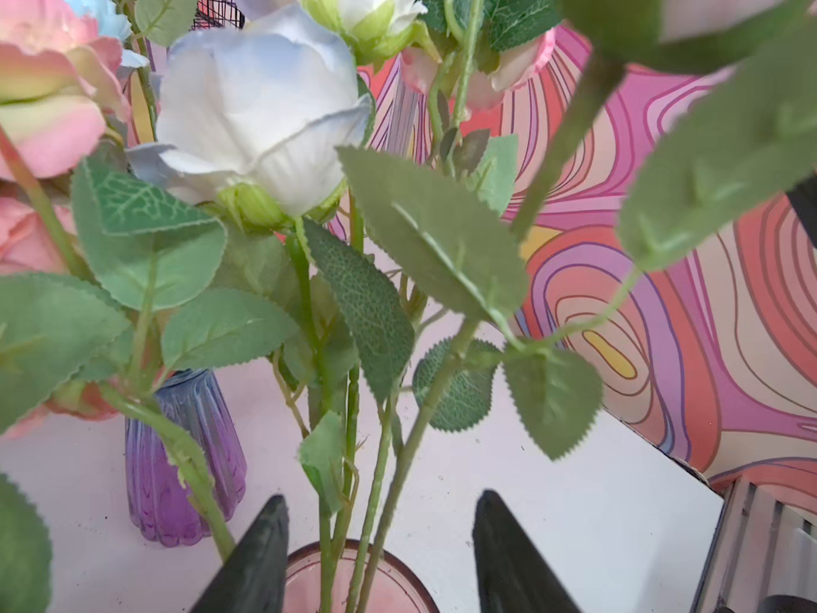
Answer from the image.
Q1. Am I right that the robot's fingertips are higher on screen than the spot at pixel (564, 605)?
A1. yes

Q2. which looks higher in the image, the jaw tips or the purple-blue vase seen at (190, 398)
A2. the purple-blue vase seen at (190, 398)

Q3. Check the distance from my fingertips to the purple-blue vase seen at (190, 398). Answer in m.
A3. 0.243 m

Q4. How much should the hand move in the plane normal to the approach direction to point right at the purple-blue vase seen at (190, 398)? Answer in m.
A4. 0.135 m left, then 0.109 m down

